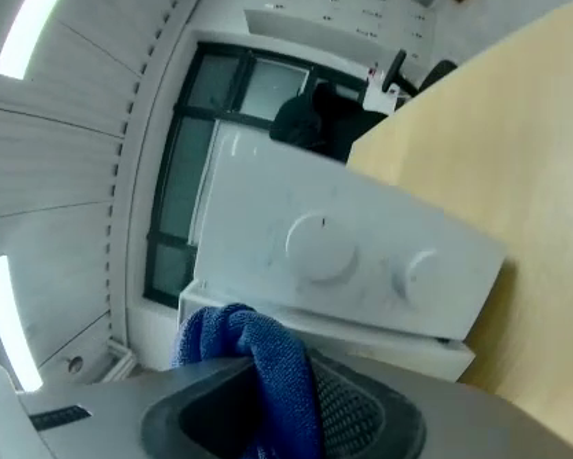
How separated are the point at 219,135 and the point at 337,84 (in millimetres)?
1668

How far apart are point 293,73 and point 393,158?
267.7cm

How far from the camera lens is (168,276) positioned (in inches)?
108.34

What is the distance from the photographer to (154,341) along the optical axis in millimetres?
2491

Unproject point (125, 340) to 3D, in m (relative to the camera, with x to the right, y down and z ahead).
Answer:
(-2.395, 1.594, 2.368)

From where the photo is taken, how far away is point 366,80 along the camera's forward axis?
7.947 feet

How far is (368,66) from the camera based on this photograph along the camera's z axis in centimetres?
203.4

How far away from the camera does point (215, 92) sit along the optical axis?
2.45m

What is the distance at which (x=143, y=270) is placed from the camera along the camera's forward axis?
103.16 inches

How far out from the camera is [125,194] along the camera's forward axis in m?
2.13

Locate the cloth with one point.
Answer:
(265, 399)

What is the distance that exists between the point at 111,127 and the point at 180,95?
100.7 cm

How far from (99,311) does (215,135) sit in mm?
2797

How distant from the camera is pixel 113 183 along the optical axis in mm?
2053

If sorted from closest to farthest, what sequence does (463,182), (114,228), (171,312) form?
1. (463,182)
2. (114,228)
3. (171,312)

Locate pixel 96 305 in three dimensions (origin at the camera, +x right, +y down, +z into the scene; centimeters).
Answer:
(-247.2, 93.9, 202.9)

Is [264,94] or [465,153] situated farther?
[264,94]

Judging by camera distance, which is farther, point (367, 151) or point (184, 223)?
point (184, 223)
